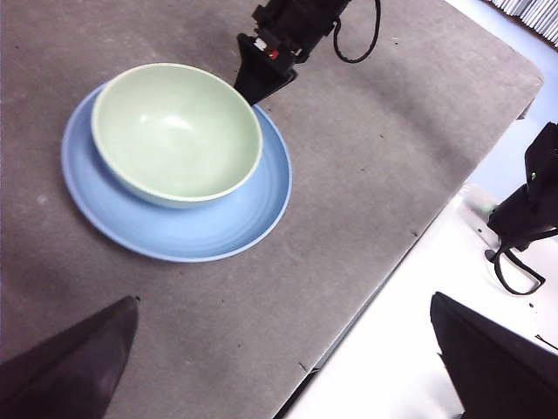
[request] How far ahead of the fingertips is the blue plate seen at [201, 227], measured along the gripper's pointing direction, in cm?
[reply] approximately 25.5 cm
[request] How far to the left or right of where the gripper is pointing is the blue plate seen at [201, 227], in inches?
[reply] 3.3 in to the left
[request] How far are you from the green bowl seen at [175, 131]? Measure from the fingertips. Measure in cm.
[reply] approximately 34.4 cm
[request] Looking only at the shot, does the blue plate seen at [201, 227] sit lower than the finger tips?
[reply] no
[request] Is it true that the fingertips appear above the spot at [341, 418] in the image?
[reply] yes
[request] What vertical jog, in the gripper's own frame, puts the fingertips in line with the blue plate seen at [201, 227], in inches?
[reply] 3.2 in down
